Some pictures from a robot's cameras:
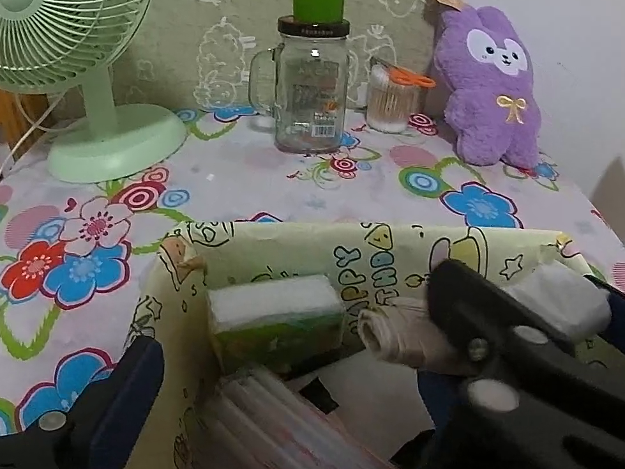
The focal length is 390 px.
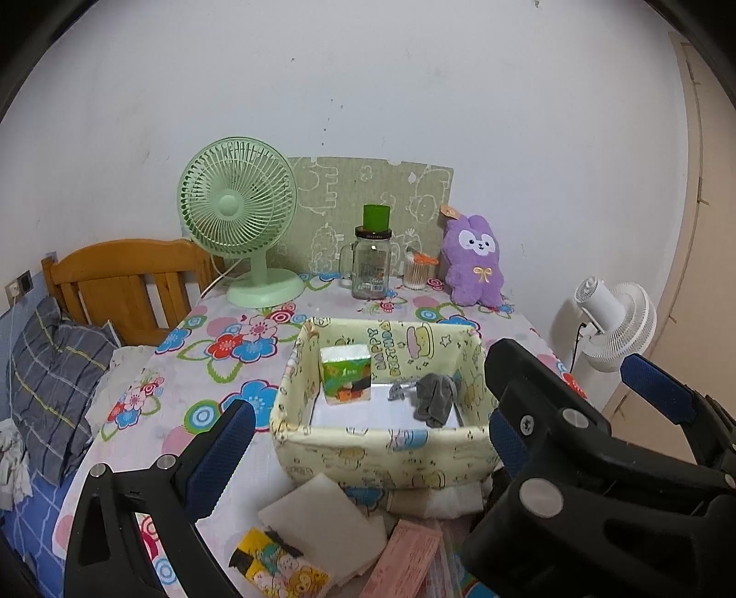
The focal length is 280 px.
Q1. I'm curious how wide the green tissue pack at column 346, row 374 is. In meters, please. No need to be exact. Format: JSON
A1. {"result_m": 0.05}

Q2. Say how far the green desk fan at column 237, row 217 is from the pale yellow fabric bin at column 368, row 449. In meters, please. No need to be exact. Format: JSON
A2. {"result_m": 0.39}

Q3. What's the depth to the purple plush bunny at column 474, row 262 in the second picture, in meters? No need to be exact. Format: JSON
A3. {"result_m": 0.56}

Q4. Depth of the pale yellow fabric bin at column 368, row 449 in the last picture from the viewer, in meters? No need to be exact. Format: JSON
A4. {"result_m": 0.19}

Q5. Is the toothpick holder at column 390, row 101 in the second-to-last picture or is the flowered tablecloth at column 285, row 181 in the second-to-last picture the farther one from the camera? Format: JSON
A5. {"result": "toothpick holder"}

